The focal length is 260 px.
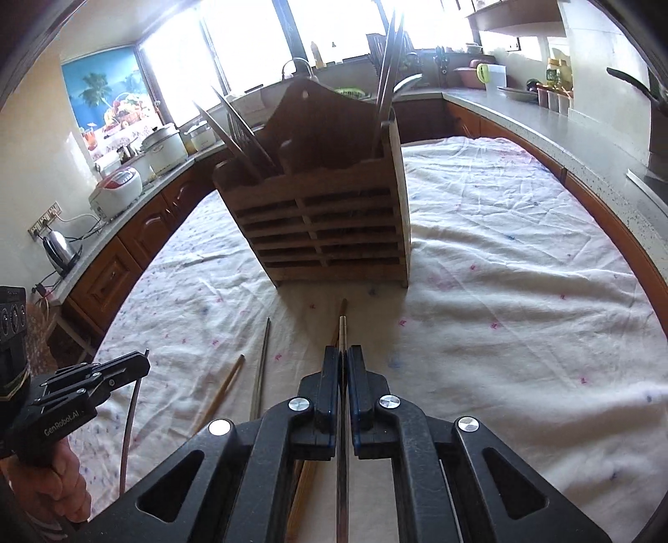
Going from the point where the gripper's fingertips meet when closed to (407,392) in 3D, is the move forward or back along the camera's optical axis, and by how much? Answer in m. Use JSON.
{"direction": "forward", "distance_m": 0.029}

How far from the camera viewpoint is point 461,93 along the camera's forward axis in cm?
80.0

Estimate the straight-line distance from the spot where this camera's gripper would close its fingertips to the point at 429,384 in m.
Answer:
0.073

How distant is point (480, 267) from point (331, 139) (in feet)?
0.571

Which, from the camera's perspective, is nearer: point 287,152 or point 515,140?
point 287,152

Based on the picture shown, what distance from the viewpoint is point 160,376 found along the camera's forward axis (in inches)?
8.55

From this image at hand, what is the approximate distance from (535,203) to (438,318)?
0.236 m

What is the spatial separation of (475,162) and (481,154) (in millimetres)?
48

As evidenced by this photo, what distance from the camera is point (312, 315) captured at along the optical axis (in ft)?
0.744

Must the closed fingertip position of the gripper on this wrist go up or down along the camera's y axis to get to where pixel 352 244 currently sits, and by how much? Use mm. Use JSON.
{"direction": "up", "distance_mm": 70}

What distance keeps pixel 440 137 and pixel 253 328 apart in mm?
1246

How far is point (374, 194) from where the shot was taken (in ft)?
0.543

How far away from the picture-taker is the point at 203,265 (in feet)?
1.128

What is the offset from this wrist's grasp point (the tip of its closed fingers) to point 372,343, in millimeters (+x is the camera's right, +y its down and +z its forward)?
(24, 7, 63)

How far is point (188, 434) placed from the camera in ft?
0.546

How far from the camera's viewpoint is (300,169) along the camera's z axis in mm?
166

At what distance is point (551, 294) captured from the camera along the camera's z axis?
168mm

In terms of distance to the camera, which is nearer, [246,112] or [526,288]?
[526,288]

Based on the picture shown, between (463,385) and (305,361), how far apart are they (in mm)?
120

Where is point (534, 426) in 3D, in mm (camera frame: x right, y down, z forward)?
(125, 90, 110)

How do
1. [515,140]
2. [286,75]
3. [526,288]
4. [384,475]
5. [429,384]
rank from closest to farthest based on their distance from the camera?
[384,475] < [429,384] < [526,288] < [515,140] < [286,75]

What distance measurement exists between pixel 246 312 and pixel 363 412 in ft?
0.696

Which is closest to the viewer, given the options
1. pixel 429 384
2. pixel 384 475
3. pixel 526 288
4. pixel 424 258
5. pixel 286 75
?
pixel 384 475

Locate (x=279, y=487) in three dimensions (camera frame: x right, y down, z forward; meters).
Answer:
(-0.012, 0.042, 0.040)

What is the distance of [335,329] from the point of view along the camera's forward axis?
0.209m

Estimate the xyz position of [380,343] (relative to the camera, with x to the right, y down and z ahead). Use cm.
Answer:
(3.1, 4.4, 19.1)

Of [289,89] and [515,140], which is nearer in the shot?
[289,89]
